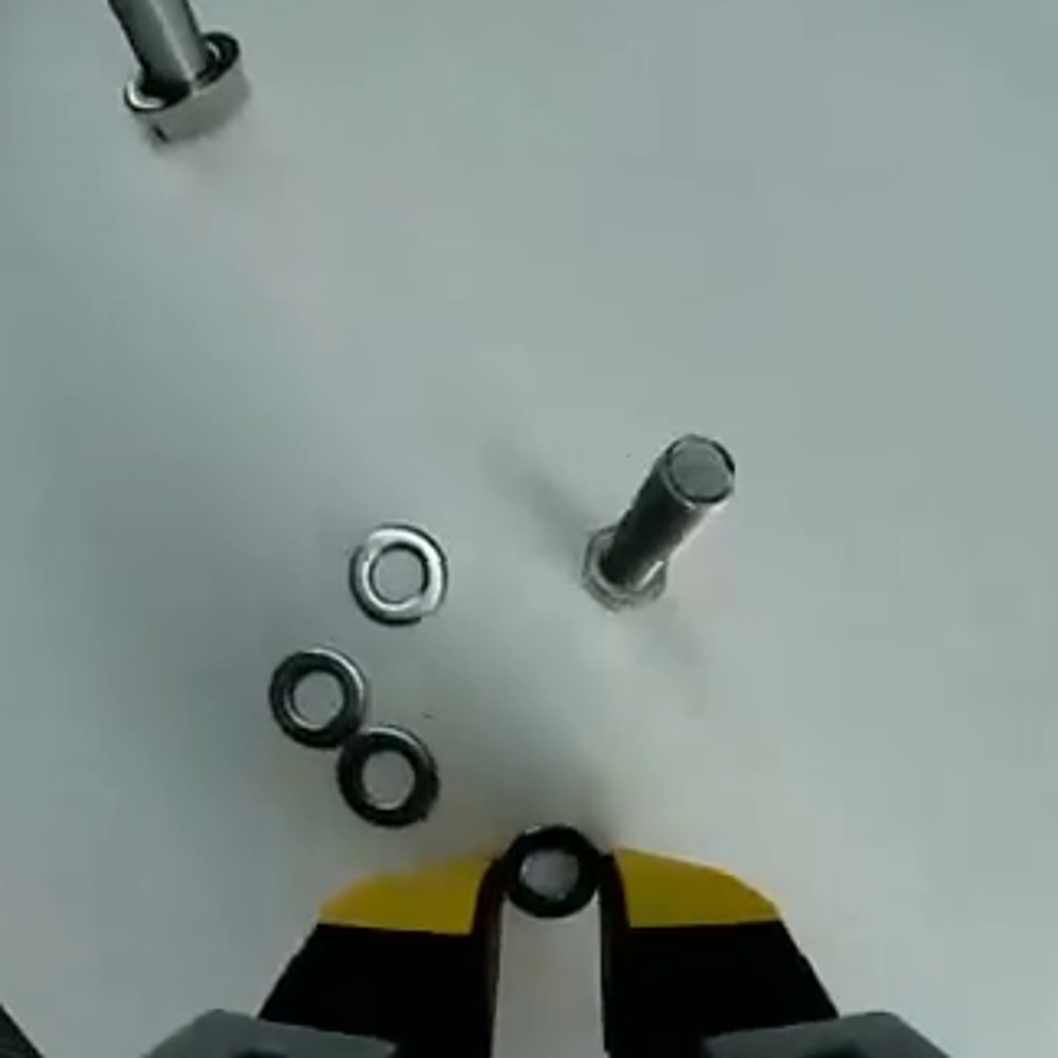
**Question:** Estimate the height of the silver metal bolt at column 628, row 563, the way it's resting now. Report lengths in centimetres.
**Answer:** Its top is 6.0 cm up.

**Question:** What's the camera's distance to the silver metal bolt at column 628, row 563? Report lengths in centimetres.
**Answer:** 11.1 cm or so.

